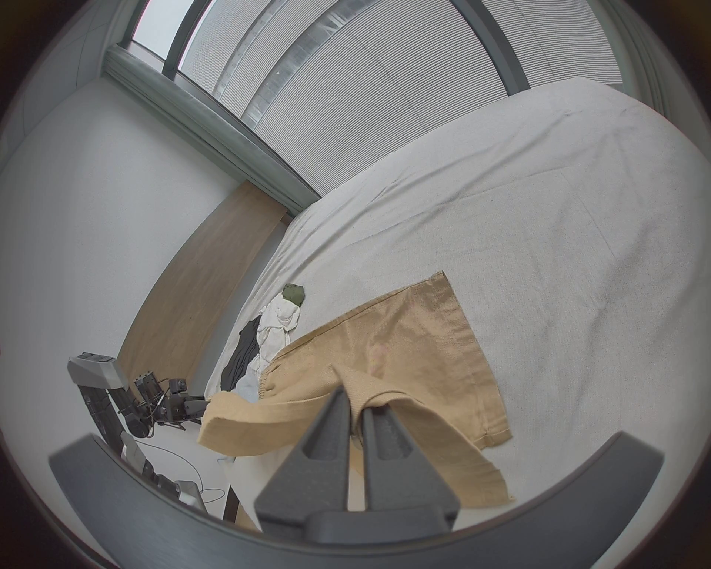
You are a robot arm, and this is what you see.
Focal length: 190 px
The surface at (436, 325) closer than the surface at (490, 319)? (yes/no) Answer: no
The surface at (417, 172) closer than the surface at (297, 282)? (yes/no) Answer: yes
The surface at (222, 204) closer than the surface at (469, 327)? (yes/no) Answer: no
